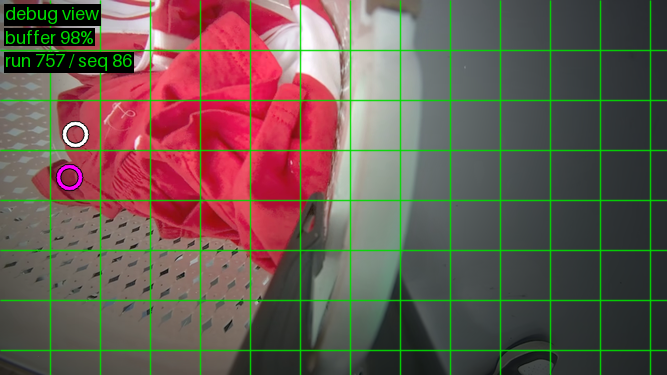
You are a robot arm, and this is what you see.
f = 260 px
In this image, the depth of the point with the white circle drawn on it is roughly 0.21 m.
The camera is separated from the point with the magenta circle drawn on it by 0.21 m.
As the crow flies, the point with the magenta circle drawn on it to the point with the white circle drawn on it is 0.04 m.
